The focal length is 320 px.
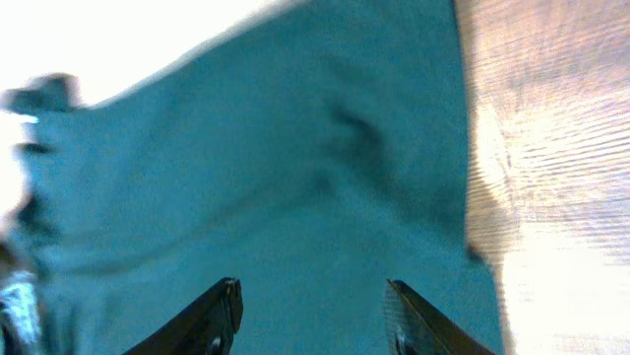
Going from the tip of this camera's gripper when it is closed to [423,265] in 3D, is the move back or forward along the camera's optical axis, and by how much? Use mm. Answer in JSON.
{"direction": "forward", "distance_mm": 72}

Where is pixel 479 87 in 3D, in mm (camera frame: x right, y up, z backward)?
(76, 40, -144)

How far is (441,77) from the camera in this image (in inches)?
5.99

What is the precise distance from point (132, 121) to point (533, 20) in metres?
0.305

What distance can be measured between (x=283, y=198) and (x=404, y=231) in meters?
0.081

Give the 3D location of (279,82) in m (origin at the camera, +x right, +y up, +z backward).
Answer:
(-0.021, 0.059, -0.202)

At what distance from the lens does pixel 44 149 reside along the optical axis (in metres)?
0.406

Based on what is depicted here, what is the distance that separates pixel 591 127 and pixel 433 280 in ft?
0.315

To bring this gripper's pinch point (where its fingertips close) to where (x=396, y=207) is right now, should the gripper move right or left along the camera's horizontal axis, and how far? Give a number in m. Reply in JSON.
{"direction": "right", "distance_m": 0.045}

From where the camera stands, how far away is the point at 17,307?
0.478 m

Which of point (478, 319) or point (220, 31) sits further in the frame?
point (220, 31)

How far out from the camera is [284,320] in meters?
0.221

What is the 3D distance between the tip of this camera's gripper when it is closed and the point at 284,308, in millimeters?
139

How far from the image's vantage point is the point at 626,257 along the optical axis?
12.4cm

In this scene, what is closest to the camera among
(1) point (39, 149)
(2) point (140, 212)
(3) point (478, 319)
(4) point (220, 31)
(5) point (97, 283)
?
(3) point (478, 319)

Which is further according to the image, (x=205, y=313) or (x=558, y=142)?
(x=558, y=142)

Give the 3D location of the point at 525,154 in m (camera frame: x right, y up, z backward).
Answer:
(0.093, 0.010, -0.138)

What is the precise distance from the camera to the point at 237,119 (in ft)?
0.734

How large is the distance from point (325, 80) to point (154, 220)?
0.211 m

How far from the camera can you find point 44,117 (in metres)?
0.394

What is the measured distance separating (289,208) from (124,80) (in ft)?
0.692

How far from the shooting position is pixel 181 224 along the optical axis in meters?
0.272

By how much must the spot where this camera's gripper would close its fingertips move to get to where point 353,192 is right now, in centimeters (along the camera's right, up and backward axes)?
(2.4, 2.6, -8.8)

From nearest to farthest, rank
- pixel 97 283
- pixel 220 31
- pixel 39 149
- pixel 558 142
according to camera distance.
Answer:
pixel 558 142 → pixel 220 31 → pixel 97 283 → pixel 39 149

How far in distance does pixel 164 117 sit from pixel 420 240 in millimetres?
223

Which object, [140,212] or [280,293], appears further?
[140,212]

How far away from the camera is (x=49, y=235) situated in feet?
1.407
